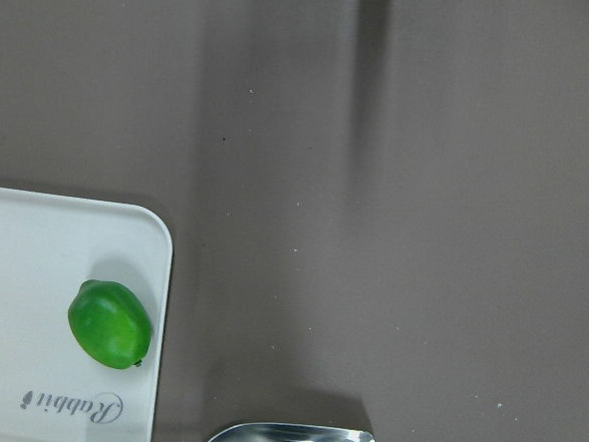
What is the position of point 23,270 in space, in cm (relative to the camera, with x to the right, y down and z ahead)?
(-22.5, 4.1, 38.3)

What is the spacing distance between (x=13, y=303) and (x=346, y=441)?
29.6 cm

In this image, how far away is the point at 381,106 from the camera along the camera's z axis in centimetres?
36.0

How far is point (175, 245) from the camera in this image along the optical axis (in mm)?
376

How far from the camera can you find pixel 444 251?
0.36 meters

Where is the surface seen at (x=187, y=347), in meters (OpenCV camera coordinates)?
(-0.087, 0.104, 0.378)

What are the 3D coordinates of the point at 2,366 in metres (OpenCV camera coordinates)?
(-0.246, 0.123, 0.388)

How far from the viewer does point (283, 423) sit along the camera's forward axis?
0.38 meters

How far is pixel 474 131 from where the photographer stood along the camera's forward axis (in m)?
0.36

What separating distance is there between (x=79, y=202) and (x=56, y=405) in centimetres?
17.2

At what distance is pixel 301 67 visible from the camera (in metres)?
0.36

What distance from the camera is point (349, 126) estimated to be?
1.189 ft

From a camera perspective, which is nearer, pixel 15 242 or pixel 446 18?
pixel 446 18

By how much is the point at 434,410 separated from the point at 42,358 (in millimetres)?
325

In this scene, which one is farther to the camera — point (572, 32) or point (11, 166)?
point (11, 166)

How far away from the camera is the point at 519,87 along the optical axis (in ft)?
1.16

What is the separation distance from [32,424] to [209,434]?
5.95 inches

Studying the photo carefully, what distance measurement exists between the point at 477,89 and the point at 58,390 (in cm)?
41.8

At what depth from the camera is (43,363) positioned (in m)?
0.39

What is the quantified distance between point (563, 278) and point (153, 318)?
326 millimetres
